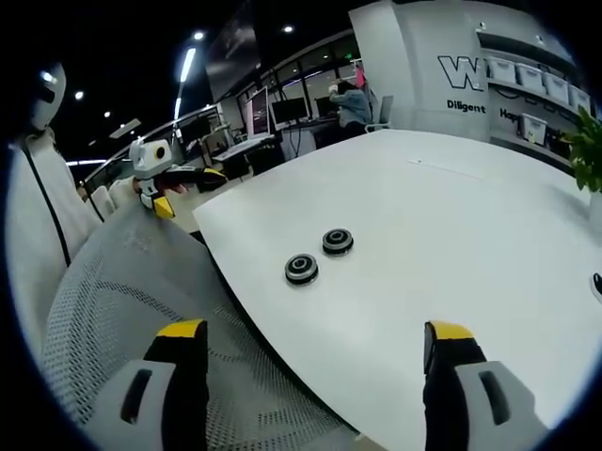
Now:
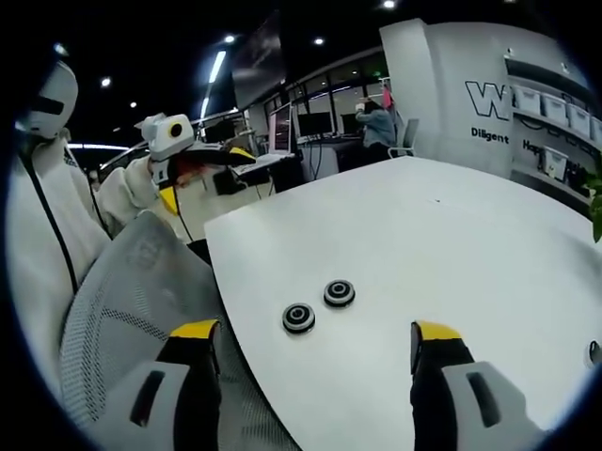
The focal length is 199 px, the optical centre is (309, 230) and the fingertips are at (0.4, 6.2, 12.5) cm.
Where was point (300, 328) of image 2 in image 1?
[304, 277]
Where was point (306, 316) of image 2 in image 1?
[308, 264]
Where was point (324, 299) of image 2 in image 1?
[323, 247]
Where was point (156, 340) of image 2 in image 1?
[156, 311]
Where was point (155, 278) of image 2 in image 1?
[151, 255]
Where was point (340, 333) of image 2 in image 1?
[343, 280]
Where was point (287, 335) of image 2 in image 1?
[291, 287]
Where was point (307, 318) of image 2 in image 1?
[309, 267]
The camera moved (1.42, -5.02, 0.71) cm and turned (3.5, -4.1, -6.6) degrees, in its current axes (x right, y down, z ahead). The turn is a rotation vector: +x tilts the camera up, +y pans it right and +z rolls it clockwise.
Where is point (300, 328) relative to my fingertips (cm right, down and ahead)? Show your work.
Same point in image 1: (304, 277)
Lens distortion: too large to triangulate
Depth by eye: about 22.2 cm
Right of the camera: about -1.1 cm
Down from the camera: about 12.0 cm
Offset = (right, down, depth) - fingertips = (-1.1, 12.0, 22.2) - (0.4, 6.2, 12.5) = (-1.5, 5.8, 9.7) cm
Between the fingers? no
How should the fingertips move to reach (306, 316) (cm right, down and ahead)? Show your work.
Same point in image 1: (308, 264)
Lens distortion: too large to triangulate
Depth by eye: about 23.4 cm
Right of the camera: about -0.4 cm
Down from the camera: about 10.7 cm
Offset = (right, down, depth) - fingertips = (-0.4, 10.7, 23.4) - (0.4, 6.2, 12.5) = (-0.8, 4.5, 10.9) cm
Between the fingers? no
